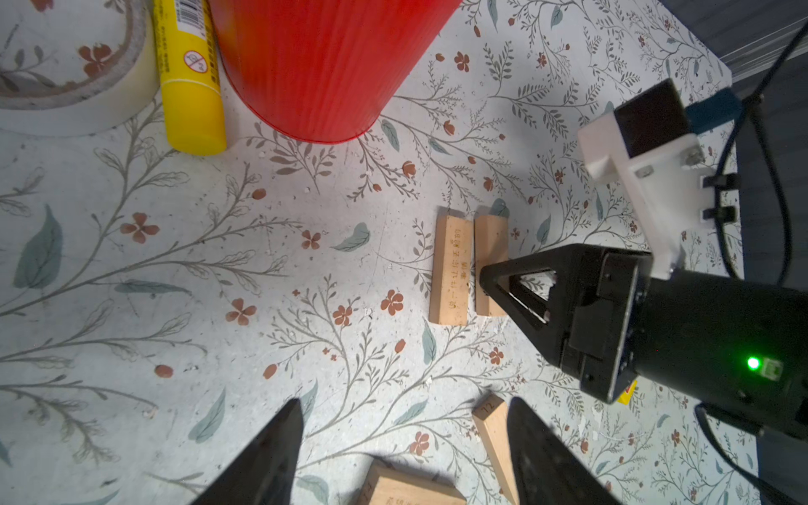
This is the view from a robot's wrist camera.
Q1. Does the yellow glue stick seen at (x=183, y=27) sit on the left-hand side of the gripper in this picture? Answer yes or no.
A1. Yes

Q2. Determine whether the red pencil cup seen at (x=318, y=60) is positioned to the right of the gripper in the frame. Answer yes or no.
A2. No

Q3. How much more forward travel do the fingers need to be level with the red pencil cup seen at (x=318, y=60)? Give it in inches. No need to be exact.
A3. 3 inches

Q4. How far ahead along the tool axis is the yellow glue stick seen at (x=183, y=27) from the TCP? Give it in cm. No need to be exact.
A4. 11 centimetres

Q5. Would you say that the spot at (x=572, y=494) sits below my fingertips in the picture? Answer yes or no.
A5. Yes

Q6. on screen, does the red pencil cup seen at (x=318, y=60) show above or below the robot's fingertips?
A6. Above

